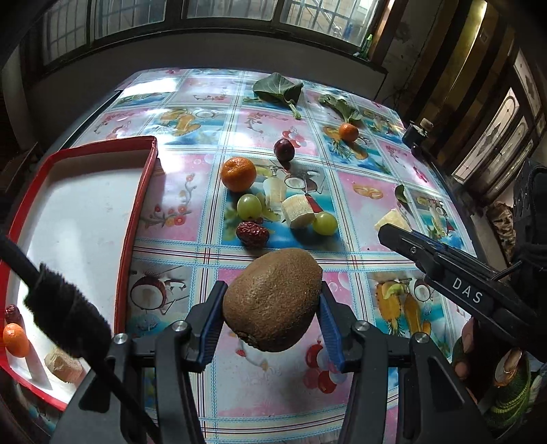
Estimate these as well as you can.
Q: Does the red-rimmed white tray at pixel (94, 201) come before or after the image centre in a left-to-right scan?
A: before
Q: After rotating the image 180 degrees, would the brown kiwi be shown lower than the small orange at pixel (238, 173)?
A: no
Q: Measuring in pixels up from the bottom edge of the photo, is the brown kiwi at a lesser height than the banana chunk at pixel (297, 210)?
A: yes
